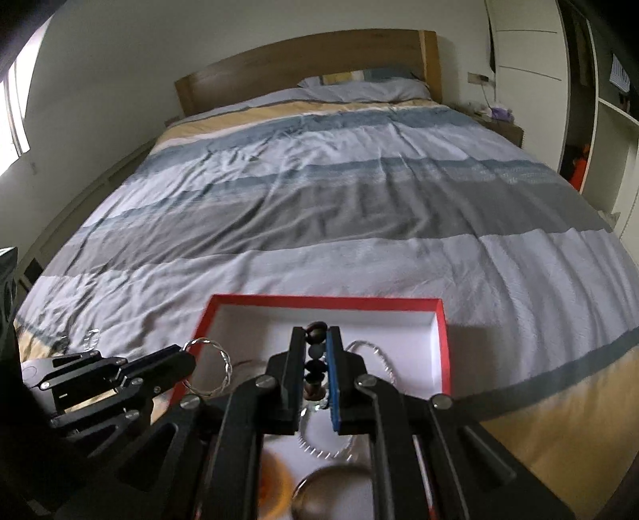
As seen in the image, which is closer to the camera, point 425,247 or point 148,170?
point 425,247

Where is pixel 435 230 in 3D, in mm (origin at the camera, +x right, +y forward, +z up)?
(145, 271, 47)

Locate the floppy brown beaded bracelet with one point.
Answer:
(314, 360)

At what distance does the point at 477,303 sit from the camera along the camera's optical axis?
19.5 centimetres

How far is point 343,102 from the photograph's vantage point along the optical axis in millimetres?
1064

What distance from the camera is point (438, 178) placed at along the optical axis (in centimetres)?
36.4

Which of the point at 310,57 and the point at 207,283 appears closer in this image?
the point at 207,283

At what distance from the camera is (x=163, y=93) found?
1.29 metres

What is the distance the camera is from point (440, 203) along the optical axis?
1.020 ft

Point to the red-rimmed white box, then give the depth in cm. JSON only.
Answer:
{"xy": [320, 302], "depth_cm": 20.0}

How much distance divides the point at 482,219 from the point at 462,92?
5.448 feet

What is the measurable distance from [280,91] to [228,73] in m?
0.53

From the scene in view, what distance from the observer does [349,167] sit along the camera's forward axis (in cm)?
44.5

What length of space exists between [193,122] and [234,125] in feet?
1.18

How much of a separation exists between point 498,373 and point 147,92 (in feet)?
7.94

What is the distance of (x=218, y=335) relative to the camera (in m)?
0.22

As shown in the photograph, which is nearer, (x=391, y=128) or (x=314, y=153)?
(x=314, y=153)

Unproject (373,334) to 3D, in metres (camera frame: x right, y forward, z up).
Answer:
(0.049, 0.202, -0.056)

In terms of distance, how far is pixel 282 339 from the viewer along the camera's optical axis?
21.7 centimetres
